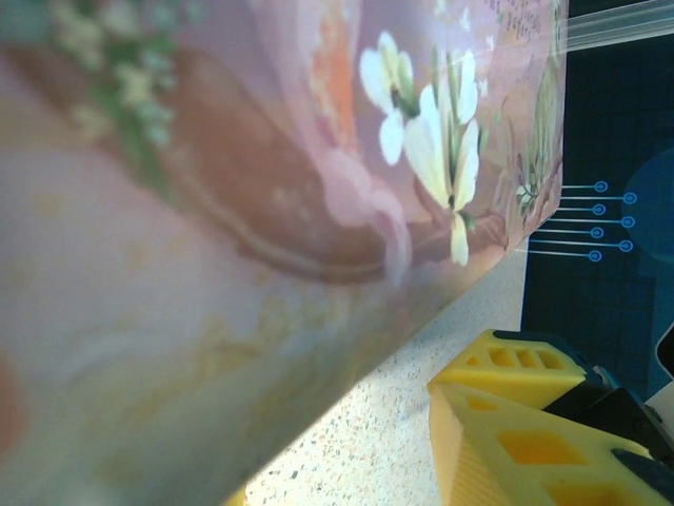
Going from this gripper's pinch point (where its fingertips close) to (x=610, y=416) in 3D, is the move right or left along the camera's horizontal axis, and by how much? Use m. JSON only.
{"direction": "right", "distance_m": 0.115}

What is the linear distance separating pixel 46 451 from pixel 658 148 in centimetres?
79.1

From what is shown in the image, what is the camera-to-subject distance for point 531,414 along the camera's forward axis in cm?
7.2

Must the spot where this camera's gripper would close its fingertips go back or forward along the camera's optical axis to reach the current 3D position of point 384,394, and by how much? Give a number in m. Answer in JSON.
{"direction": "forward", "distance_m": 0.150}

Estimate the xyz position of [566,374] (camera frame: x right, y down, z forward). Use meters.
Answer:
(0.094, 0.050, 0.167)

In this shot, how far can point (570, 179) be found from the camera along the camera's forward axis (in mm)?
674

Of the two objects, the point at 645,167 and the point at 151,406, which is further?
the point at 645,167

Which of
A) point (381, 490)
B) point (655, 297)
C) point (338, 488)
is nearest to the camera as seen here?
point (338, 488)

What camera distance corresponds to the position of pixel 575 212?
665 millimetres

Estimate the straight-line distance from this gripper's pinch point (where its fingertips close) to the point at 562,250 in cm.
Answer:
68.6

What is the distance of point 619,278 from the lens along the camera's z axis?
0.623m

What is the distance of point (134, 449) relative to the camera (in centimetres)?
5.5

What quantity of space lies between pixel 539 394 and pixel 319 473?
105 mm

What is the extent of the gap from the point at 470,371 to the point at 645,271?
0.609 meters

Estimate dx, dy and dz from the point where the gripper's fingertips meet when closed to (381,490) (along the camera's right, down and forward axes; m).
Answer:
(0.026, 0.112, 0.156)

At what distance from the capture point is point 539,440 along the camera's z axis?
69mm

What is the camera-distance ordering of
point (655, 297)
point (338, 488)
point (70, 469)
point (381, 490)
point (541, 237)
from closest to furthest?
point (70, 469), point (338, 488), point (381, 490), point (655, 297), point (541, 237)

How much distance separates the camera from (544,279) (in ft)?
2.229

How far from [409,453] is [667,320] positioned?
1.735 feet

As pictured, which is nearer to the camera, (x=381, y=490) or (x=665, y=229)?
(x=381, y=490)

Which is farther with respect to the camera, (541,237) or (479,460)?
(541,237)

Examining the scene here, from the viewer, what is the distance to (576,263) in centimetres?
65.7

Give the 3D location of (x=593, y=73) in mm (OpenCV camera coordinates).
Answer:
(425, -297, 671)

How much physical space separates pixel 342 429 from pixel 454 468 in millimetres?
145

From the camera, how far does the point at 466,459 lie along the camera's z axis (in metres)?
0.064

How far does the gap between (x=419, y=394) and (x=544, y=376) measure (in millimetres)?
139

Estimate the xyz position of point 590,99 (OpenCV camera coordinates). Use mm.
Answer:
(419, -252, 671)
